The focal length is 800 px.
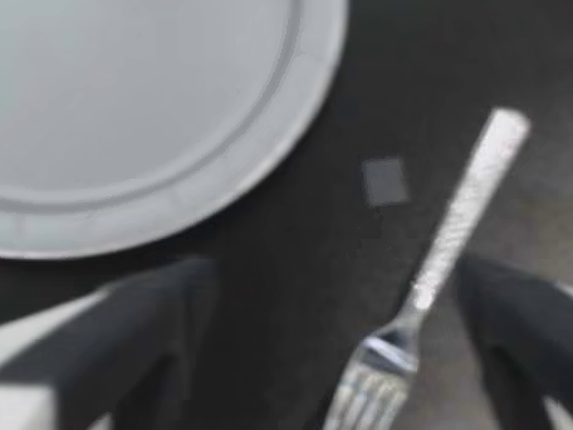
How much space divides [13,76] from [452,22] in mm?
206

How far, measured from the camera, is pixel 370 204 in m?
0.364

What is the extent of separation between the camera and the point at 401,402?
0.342 m

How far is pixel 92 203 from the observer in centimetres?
35.6

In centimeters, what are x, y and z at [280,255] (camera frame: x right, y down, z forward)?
(-0.2, 1.8, 35.7)

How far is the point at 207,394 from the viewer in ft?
1.125

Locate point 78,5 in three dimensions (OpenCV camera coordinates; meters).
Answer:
(-0.096, -0.097, 0.380)

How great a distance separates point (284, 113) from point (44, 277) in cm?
12.6

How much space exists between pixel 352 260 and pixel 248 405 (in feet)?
0.255

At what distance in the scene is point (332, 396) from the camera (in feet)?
1.127

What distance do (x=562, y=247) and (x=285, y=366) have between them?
137 mm

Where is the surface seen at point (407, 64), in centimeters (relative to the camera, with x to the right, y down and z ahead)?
(5.8, -7.2, 38.1)

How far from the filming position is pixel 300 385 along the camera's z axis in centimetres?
34.4

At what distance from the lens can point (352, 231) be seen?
14.18 inches

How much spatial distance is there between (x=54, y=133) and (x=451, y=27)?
0.192 m

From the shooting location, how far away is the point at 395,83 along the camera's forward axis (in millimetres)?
379

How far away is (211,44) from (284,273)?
112 millimetres

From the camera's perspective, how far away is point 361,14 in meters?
0.387
